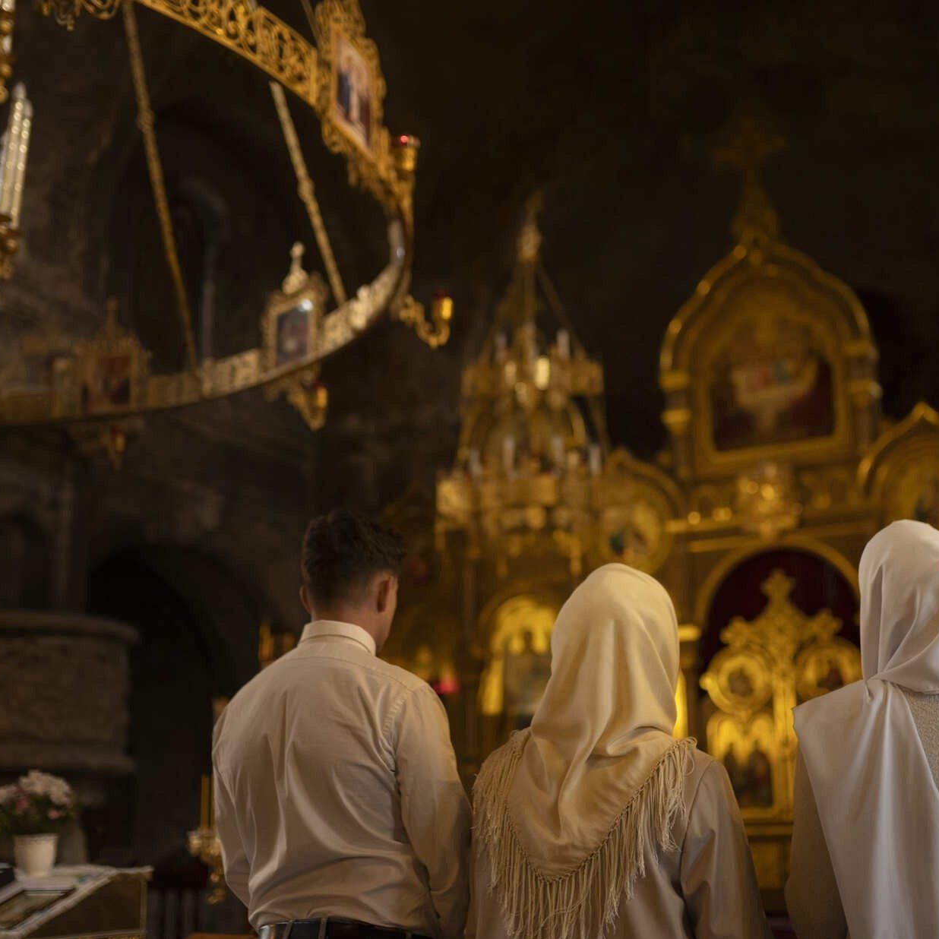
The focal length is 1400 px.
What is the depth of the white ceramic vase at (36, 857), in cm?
473.8
